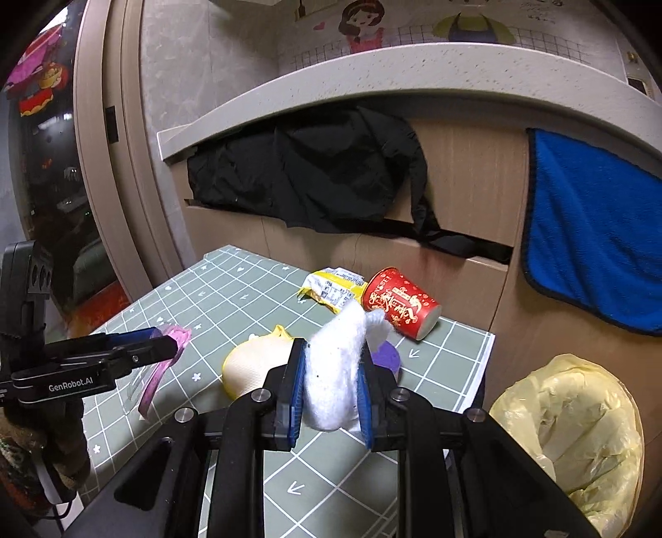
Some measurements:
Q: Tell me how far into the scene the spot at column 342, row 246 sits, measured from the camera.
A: Maybe 0.393 m.
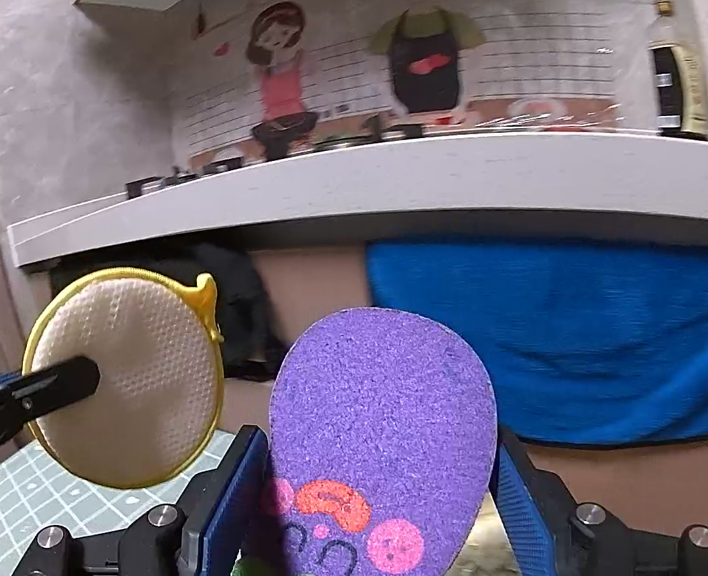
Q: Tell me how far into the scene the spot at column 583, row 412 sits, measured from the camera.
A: Maybe 0.291 m.
